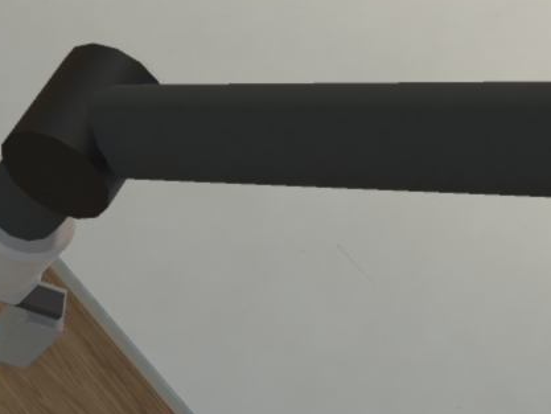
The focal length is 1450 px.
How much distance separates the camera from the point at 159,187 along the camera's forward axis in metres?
1.03

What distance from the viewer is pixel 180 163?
61.2 centimetres

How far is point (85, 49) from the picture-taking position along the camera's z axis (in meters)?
0.67

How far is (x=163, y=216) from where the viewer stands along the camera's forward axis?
1011mm

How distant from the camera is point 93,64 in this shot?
0.66 m

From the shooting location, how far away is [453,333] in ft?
3.02

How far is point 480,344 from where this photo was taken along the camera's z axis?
2.994 ft
